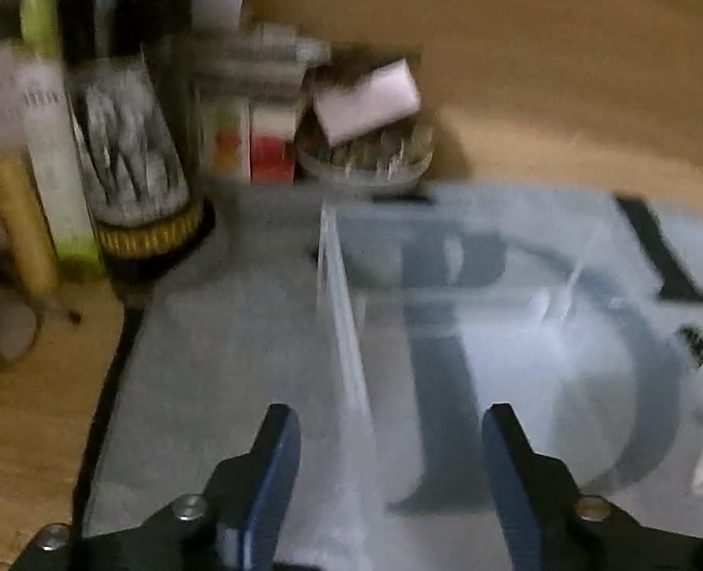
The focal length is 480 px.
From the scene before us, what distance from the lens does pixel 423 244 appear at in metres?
0.244

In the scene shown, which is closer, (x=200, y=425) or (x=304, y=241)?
(x=200, y=425)

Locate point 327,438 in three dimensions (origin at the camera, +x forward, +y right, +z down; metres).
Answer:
(0.222, -0.012, 0.073)

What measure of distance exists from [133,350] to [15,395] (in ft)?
0.289

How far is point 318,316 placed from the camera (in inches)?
10.82

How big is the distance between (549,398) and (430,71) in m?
0.283

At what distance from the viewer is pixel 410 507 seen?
197 millimetres

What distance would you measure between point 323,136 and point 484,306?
167 millimetres

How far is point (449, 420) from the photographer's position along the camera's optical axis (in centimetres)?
23.3

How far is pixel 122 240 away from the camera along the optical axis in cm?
24.0

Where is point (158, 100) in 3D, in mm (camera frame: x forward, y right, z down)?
(201, -92, -87)

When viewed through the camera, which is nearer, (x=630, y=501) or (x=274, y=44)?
(x=630, y=501)

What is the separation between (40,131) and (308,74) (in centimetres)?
16.6

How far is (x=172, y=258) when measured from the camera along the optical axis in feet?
0.848

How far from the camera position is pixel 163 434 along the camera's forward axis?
21.4 cm

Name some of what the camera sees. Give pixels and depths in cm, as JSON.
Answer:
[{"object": "dark bottle", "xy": [126, 50], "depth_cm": 18.0}]

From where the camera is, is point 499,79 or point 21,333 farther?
point 499,79

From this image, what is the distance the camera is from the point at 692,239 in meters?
0.379
